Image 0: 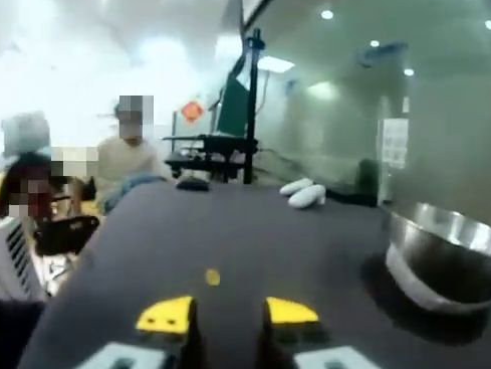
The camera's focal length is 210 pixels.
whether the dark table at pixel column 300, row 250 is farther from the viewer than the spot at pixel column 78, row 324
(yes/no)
yes
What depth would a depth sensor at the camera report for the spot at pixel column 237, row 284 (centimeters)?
18.8
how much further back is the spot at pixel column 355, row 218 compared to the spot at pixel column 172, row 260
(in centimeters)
23.5
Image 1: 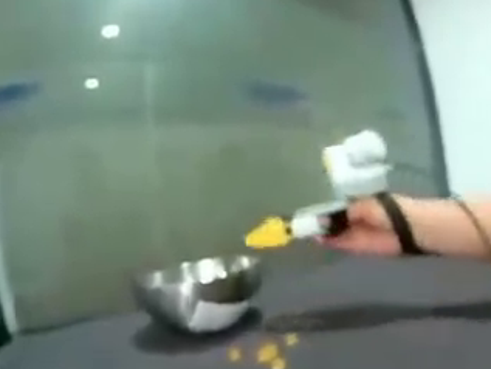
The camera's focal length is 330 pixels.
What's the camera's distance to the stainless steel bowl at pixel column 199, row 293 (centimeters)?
38.8
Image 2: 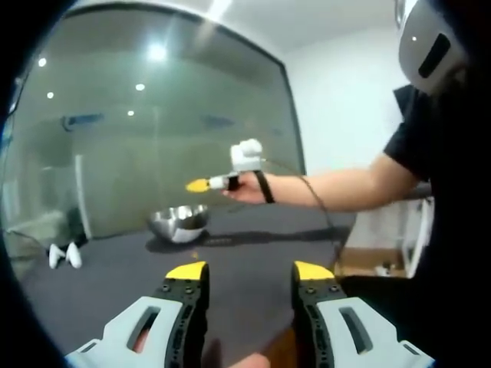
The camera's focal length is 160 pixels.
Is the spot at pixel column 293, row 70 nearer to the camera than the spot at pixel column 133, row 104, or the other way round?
spot at pixel column 133, row 104
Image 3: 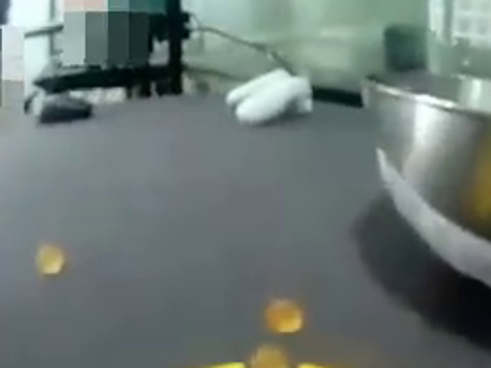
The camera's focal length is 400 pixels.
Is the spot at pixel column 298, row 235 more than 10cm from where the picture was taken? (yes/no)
yes
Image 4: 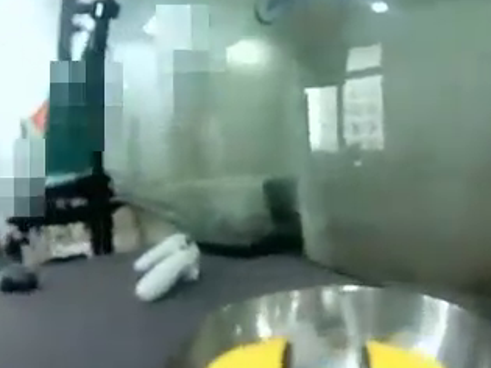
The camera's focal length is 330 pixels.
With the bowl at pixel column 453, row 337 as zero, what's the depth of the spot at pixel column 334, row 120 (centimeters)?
39.0
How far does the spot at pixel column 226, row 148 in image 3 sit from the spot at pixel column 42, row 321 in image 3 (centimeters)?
27.4
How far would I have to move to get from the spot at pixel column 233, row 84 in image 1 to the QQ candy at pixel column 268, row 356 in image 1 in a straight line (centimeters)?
79.1
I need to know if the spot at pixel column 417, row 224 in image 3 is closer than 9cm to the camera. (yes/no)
no
